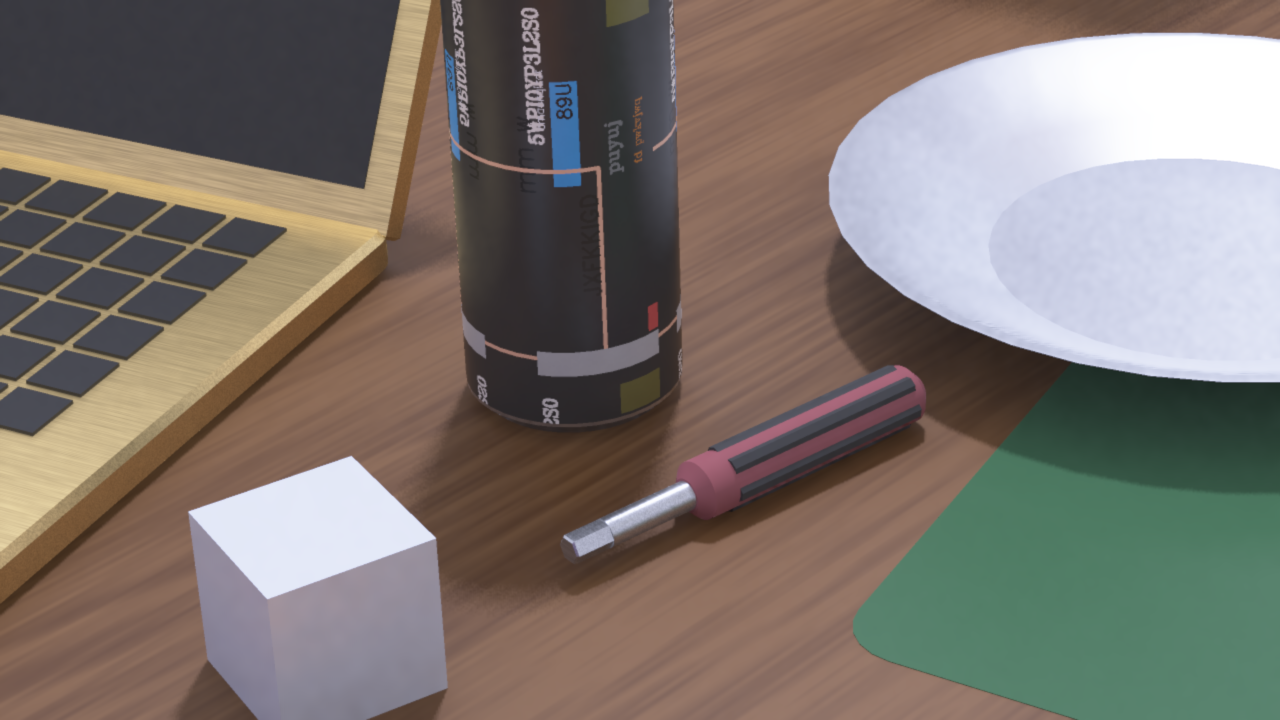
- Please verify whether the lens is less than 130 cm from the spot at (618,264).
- Yes.
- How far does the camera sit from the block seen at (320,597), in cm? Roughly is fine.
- Roughly 57 cm from the viewpoint.
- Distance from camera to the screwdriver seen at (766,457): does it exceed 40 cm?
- Yes.
